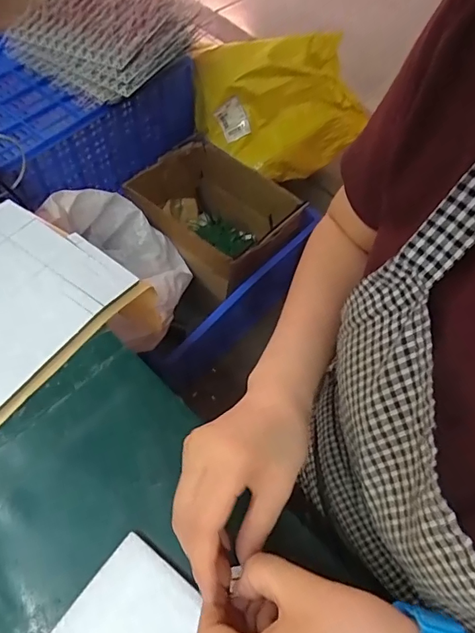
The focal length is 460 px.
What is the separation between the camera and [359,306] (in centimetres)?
28.2

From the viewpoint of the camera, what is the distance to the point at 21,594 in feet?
0.946

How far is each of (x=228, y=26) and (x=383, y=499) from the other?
7.072 feet

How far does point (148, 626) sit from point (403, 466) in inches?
7.08

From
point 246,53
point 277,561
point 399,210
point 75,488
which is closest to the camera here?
point 277,561

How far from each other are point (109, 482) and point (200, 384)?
738 mm

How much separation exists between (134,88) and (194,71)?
21.8 centimetres

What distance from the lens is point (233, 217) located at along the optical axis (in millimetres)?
1261

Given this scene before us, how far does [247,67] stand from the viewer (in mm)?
1095

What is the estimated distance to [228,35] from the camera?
6.303ft

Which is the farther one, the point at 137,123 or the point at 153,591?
the point at 137,123

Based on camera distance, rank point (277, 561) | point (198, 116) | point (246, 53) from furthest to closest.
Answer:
point (198, 116), point (246, 53), point (277, 561)

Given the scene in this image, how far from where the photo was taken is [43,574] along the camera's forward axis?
0.293 metres

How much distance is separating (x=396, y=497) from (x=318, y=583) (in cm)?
6.0

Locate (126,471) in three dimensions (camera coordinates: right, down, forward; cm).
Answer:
(-7.9, 11.0, 32.9)

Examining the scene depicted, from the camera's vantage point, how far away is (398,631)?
0.217 m

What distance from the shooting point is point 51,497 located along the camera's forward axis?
315 mm

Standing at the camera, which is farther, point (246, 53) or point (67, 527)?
point (246, 53)

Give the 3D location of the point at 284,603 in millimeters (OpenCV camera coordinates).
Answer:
(24, 144, 232)

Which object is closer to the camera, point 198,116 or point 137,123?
point 137,123

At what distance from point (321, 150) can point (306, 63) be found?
22.4cm

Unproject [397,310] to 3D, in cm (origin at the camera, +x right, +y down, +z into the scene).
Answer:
(8.8, -0.3, 25.6)

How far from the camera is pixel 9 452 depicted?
12.97 inches
